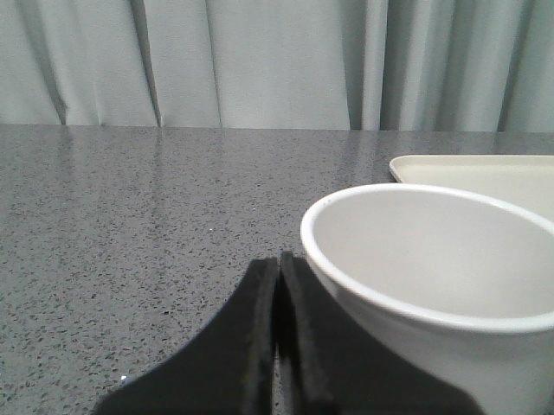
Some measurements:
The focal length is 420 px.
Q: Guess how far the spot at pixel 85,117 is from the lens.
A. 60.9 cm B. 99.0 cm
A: A
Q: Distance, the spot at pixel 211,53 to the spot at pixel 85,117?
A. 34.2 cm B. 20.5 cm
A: B
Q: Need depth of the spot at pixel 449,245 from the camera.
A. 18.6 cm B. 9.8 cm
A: A
